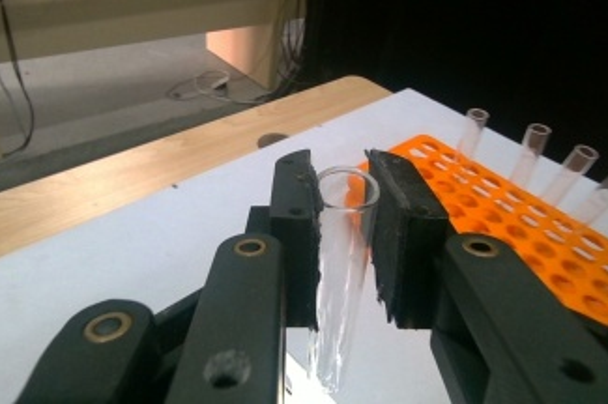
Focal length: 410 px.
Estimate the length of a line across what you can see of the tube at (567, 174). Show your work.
Real span ≈ 5.4 cm
Edge pixels: (547, 200), (589, 148)
Span in pixels = √((589 - 547)² + (200 - 148)²) = 67 px
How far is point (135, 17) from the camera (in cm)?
143.9
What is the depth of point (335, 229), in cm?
8.9
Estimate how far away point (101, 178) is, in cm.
41.1
